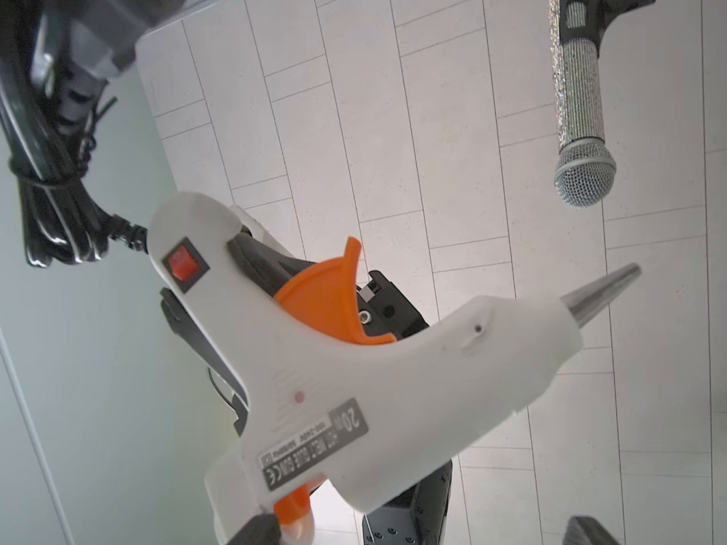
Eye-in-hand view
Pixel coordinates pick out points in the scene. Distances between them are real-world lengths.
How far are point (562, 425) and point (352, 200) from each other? Roughly 51 cm
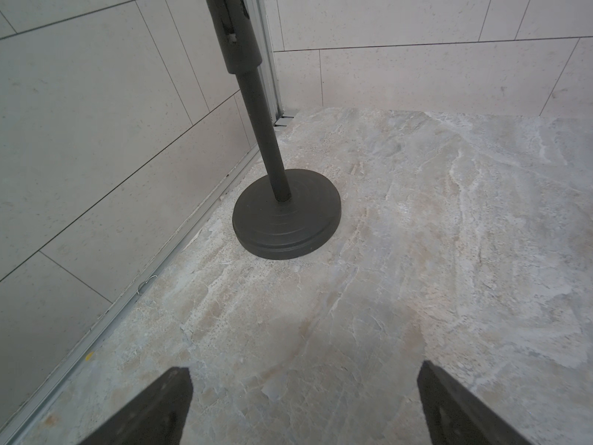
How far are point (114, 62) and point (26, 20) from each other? Roughly 6 cm
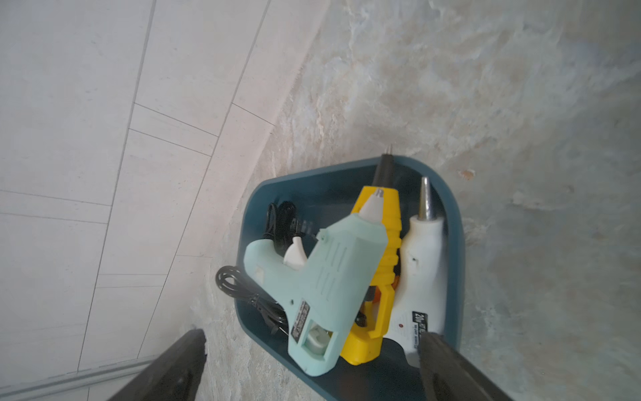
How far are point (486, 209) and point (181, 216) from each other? Roughly 49 cm
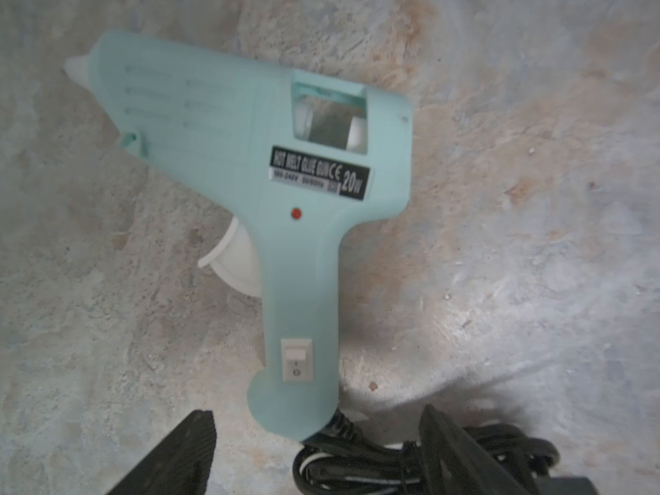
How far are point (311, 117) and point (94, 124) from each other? Roughly 9 cm
